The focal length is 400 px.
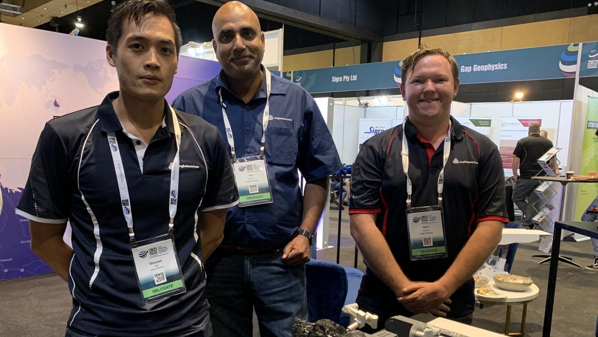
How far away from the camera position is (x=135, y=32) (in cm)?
105

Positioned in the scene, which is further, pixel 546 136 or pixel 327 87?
pixel 327 87

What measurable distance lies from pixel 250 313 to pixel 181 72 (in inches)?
153

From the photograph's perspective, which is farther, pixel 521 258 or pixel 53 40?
pixel 521 258

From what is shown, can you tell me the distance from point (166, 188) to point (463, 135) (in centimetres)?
108

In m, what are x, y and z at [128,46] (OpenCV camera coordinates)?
(-0.45, -0.32, 1.05)

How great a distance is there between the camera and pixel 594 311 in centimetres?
363

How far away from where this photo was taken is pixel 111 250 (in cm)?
99

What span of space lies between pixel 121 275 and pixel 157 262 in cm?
9

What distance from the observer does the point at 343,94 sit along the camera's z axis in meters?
13.0

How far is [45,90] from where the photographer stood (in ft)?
13.6

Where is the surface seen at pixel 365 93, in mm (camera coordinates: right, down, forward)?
(1954, -2201, 11797)

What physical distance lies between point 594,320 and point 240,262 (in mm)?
3457

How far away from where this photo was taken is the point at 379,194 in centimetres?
151

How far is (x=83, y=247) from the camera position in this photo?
3.27 ft

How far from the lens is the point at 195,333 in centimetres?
106

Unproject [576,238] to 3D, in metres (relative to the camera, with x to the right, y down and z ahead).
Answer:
(4.48, 1.14, 6.50)

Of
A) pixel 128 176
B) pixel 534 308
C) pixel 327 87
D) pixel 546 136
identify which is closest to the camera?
pixel 128 176

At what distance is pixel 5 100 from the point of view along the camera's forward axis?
13.0 ft

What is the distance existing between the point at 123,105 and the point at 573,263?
5.73 meters

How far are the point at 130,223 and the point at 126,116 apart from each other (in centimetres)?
29

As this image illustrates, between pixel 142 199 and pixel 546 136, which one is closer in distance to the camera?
pixel 142 199

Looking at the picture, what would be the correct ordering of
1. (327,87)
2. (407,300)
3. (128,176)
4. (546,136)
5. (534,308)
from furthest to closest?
(327,87), (546,136), (534,308), (407,300), (128,176)
